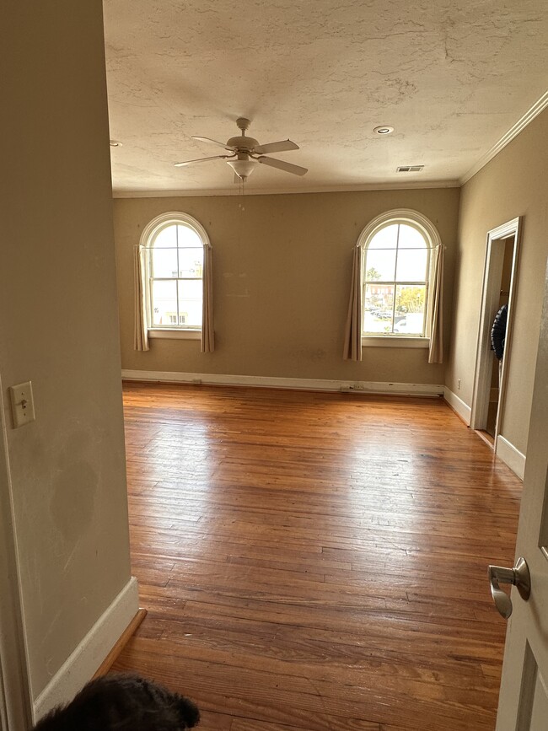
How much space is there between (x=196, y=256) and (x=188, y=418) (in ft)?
9.35

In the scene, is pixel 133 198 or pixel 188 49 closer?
pixel 188 49

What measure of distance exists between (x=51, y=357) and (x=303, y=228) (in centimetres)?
512

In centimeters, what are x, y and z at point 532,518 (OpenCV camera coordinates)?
(49, 29, 74)

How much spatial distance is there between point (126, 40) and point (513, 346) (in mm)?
3627

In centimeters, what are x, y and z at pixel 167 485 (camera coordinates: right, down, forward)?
(-82, 92, 300)

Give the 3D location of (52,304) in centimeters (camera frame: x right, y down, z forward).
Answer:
(-67, -18, 118)

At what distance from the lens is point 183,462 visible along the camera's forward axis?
3.42 meters

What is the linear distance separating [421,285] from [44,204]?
5406 millimetres

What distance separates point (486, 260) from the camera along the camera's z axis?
412cm

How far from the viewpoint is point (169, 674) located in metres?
1.48

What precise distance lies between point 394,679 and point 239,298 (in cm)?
523

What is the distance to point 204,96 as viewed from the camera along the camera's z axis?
2.98 metres

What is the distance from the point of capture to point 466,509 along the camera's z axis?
271cm

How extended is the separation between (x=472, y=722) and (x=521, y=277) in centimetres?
312

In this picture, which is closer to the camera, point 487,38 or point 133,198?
point 487,38

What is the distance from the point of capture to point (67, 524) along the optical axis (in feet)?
4.22

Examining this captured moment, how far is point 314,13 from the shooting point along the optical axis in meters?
2.09

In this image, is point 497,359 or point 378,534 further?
point 497,359

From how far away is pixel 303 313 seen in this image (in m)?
5.96

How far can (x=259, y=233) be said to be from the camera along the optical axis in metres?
5.91

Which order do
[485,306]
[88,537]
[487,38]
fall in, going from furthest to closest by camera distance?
[485,306]
[487,38]
[88,537]

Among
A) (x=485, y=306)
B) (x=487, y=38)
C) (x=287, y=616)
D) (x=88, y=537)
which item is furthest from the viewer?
(x=485, y=306)
